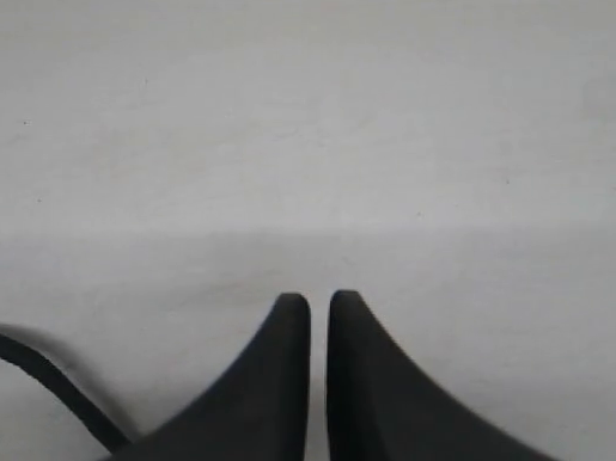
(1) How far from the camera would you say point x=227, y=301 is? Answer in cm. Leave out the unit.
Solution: 22.1
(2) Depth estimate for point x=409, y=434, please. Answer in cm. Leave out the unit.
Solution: 6.8
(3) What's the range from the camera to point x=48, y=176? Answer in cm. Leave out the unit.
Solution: 21.8
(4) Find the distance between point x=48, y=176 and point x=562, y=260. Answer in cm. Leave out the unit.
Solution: 20.0
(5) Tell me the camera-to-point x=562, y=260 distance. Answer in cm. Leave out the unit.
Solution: 23.5
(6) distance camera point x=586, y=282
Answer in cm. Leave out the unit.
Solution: 23.5
